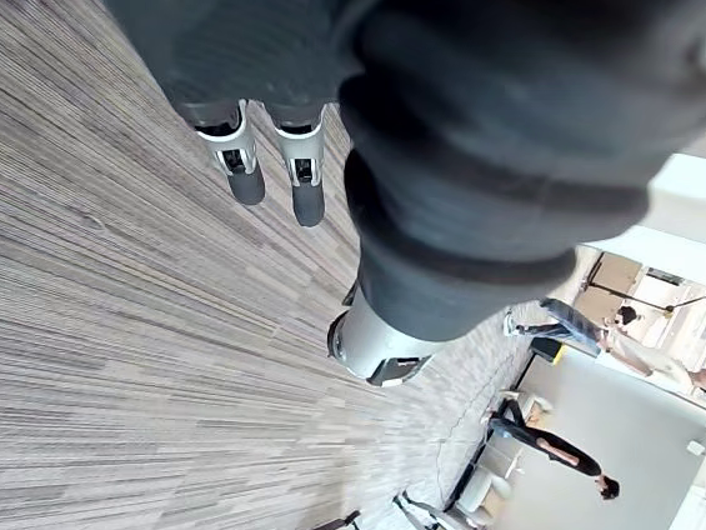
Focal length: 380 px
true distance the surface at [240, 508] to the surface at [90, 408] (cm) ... 74.2
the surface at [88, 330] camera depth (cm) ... 63.6
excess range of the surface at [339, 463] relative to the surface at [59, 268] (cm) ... 115.1
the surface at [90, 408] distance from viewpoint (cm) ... 69.8
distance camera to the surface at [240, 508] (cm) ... 121.0
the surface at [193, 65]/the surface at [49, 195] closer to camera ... surface at [193, 65]
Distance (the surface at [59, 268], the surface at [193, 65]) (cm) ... 61.0
